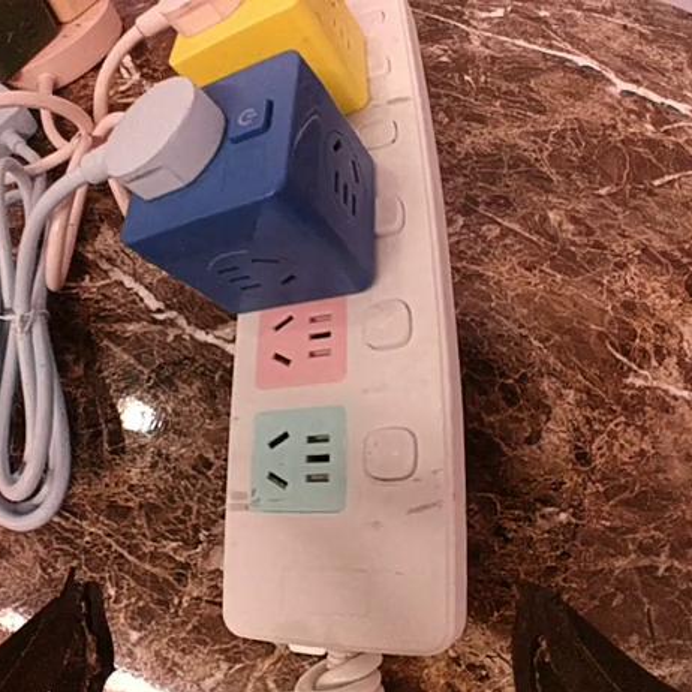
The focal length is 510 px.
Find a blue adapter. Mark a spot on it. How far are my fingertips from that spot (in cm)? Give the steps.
Where the fingertips would meet: at (323, 620), depth ≈ 9.4 cm
Blue adapter: at (270, 228), depth ≈ 13.2 cm
Forward = object depth − fingertip depth = 13.2 − 9.4 = 3.8 cm
Right of the fingertips ≈ -1.4 cm
Down from the fingertips ≈ -8.7 cm
Total distance = √(forward² + right² + down²) = √(3.8² + (-1.4)² + (-8.7)²) = 9.6 cm
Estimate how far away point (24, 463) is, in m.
0.186
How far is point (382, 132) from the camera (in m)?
0.185
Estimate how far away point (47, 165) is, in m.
0.228
